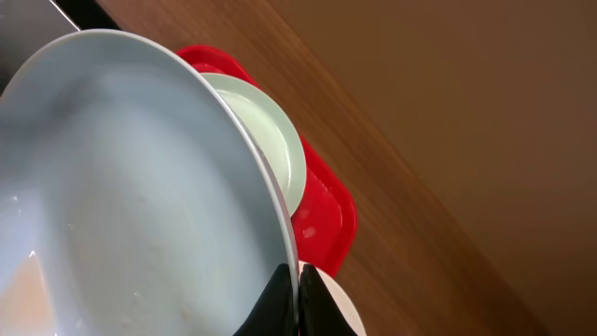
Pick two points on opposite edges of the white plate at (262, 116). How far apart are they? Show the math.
Real span ≈ 15.5 cm
Opposite edges: (232, 76), (304, 189)
Span in pixels = √((304 - 232)² + (189 - 76)²) = 134 px
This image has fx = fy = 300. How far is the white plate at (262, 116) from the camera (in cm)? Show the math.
Distance from the camera = focal length · real span / span in pixels = 300 · 15.5 / 134 = 34.7 cm
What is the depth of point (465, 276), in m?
0.550
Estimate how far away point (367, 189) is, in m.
0.465
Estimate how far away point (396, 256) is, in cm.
45.3
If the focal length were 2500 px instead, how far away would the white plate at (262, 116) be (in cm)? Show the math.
Distance from the camera = focal length · real span / span in pixels = 2500 · 15.5 / 134 = 289.2 cm
